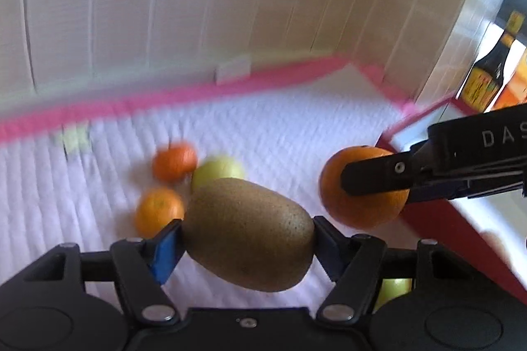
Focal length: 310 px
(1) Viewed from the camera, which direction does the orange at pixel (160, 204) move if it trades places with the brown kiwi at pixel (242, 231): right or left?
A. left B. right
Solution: B
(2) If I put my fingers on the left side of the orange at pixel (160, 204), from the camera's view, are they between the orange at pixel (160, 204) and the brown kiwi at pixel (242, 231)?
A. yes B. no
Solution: B
